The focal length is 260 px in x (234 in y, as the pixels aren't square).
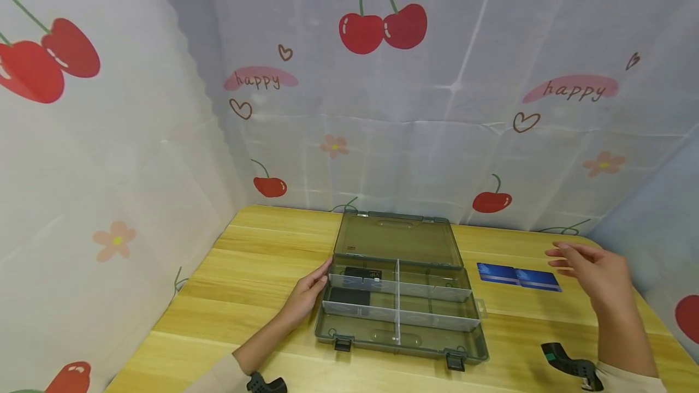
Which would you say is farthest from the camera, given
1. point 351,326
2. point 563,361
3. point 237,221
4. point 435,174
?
point 237,221

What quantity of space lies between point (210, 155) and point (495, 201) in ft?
2.365

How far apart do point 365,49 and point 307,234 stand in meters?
0.502

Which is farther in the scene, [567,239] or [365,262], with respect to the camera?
[567,239]

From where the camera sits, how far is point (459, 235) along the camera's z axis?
29.15 inches

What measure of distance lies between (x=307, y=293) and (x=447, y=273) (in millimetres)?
320

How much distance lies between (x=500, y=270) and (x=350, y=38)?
2.091 feet

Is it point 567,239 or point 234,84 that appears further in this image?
point 567,239

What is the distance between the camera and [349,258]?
0.623 meters

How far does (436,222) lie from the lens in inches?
29.33

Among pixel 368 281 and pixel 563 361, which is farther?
pixel 368 281

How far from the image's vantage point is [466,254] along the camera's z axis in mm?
648

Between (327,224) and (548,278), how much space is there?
0.555 meters

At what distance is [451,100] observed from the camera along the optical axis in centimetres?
52.0

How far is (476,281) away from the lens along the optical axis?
23.36 inches

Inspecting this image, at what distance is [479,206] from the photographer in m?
0.711

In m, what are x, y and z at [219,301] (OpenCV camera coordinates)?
(-0.271, 0.247, 0.550)

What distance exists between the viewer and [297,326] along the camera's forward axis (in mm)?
508

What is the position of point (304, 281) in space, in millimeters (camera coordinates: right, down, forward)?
(-87, 192, 528)

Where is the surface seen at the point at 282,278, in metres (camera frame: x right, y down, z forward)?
(-0.148, 0.209, 0.596)

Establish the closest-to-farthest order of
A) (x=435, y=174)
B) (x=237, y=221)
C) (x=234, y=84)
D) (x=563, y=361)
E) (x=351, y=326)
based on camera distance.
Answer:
(x=563, y=361) < (x=351, y=326) < (x=234, y=84) < (x=435, y=174) < (x=237, y=221)

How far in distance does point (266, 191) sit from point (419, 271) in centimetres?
48.1

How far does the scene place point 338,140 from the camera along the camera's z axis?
2.019 ft
